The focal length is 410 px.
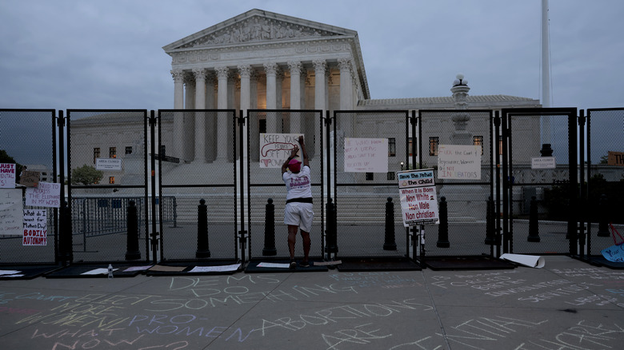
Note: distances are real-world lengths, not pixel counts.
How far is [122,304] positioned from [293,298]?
88.0 inches

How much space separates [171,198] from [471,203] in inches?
482

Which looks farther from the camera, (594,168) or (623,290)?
(594,168)

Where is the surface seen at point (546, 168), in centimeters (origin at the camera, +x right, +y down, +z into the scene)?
(478, -14, 835)

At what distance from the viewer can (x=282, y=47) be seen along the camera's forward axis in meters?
44.9

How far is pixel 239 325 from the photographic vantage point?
4.44m

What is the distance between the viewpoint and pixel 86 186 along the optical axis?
813cm

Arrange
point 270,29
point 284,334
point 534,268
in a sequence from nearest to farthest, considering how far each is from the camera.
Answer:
point 284,334, point 534,268, point 270,29

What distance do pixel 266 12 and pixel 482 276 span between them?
44.5m

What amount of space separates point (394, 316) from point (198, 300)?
102 inches

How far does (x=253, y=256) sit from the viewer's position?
9664 mm

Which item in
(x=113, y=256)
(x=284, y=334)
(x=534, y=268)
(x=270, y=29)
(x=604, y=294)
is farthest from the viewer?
(x=270, y=29)

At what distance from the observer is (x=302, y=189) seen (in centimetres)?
747

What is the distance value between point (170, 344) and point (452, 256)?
20.4 ft

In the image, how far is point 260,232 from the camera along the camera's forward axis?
1431cm

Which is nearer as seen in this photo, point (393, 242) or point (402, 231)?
point (393, 242)

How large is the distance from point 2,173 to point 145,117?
2836 millimetres

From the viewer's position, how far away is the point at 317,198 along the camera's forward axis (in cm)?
1828

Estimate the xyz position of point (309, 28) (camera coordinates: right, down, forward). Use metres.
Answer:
(-0.30, -15.97, 44.47)

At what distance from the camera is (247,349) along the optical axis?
379 cm

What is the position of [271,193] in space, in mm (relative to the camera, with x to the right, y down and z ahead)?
(-2000, 931, 20234)

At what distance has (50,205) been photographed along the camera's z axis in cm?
789

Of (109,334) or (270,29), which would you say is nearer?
(109,334)
